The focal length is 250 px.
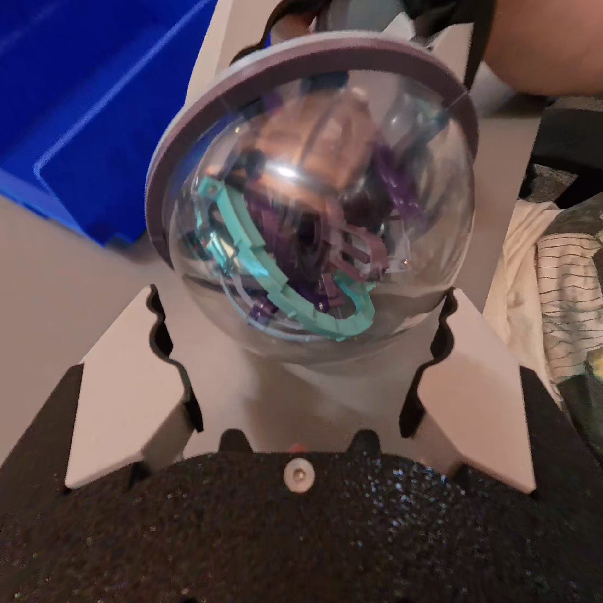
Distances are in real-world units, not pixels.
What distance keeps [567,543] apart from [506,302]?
0.916ft

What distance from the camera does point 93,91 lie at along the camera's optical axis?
0.291m

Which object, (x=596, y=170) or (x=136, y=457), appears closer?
(x=136, y=457)

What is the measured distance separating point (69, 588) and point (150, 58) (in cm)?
25.1

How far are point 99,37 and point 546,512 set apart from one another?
0.508 metres

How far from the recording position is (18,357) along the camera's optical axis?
21.1cm

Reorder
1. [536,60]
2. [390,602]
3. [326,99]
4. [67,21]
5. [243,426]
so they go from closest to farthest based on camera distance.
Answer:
1. [390,602]
2. [326,99]
3. [243,426]
4. [536,60]
5. [67,21]

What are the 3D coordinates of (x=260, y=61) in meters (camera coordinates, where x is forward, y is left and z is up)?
(0.078, 0.013, 0.074)

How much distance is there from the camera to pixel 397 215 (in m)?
0.096

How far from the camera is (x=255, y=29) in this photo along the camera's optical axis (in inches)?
4.31

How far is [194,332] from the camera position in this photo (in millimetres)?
220

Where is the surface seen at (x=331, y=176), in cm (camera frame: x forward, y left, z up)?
(8.8, -1.0, 4.4)

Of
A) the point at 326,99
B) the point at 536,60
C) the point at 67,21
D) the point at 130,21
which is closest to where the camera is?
the point at 326,99

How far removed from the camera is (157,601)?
3.7 centimetres

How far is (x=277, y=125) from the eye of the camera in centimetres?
8.6

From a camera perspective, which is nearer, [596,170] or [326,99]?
[326,99]

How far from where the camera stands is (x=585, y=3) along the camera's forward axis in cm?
21.0

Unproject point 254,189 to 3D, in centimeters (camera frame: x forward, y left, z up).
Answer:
(9.1, 1.7, 4.1)

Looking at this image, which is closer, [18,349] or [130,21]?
[18,349]

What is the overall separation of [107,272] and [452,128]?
276 millimetres

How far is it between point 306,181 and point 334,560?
0.095 metres

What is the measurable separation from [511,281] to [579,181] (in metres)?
0.243

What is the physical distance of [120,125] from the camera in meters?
0.173
